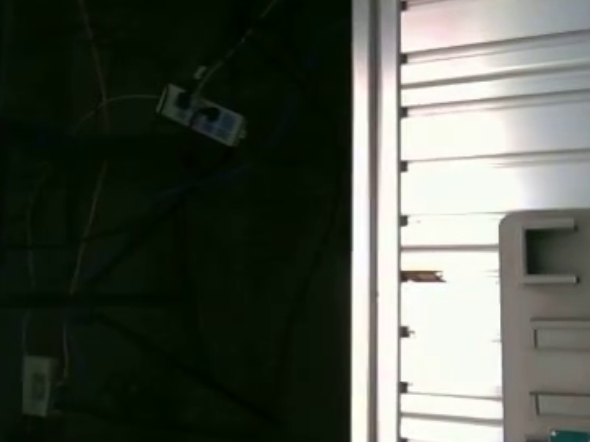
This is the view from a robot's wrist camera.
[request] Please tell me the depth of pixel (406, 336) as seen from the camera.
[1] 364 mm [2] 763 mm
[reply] 1
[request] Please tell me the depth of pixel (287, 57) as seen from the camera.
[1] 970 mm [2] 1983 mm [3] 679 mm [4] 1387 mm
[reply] 4
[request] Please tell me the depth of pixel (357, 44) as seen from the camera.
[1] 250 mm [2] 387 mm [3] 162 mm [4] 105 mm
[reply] 2
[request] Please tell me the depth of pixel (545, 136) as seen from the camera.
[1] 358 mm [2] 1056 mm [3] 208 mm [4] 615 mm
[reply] 1
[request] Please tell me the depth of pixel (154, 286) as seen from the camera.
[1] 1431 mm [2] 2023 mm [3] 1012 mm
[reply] 1
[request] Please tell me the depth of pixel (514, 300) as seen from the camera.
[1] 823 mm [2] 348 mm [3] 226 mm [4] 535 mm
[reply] 2
